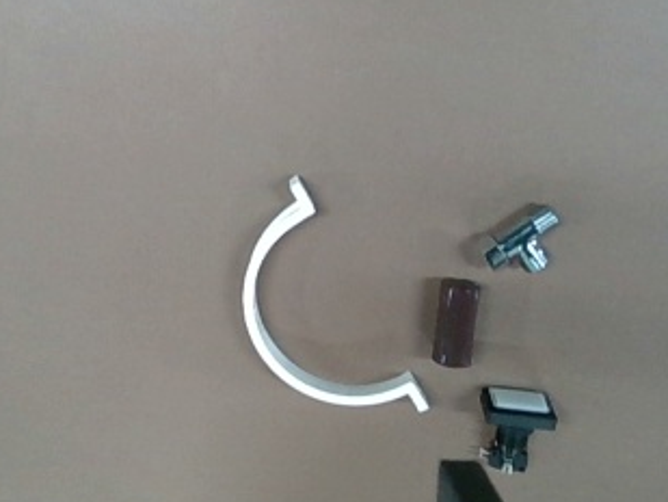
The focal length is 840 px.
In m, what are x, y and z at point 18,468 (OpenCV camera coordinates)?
(-0.263, 0.181, 0.685)

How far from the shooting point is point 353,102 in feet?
2.015

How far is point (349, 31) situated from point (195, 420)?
327 mm

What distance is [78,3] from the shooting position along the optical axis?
1.949 feet

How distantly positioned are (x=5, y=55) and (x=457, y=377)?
0.424 m

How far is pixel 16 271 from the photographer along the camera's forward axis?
0.644 m

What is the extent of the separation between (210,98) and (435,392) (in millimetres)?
284

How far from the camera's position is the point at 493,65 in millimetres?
609

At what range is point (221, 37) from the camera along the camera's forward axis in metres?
0.602

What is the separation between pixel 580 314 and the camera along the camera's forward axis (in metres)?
0.654

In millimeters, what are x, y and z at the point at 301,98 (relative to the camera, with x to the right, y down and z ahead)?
(-25, -112, 613)

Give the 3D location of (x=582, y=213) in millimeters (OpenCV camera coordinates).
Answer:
(180, -29, 635)

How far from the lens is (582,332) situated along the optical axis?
0.658 meters

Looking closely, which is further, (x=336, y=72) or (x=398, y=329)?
(x=398, y=329)

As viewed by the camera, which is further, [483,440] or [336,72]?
[483,440]

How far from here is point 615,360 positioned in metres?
0.663

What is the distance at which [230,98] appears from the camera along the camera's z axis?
2.010ft

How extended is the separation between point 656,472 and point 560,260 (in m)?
0.186

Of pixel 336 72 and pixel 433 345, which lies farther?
pixel 433 345

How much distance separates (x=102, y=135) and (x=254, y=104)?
0.387ft

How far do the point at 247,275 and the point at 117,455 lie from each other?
19.4 centimetres
